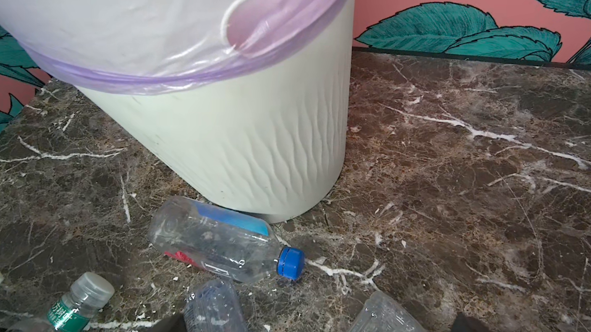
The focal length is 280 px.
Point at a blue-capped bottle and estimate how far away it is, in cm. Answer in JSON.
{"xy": [208, 236], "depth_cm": 31.1}
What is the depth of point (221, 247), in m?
0.304
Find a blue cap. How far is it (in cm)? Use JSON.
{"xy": [292, 257], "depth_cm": 30.6}
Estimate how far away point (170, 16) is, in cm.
13.0
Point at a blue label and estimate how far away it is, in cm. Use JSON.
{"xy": [222, 215], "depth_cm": 32.3}
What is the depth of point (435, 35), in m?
0.508
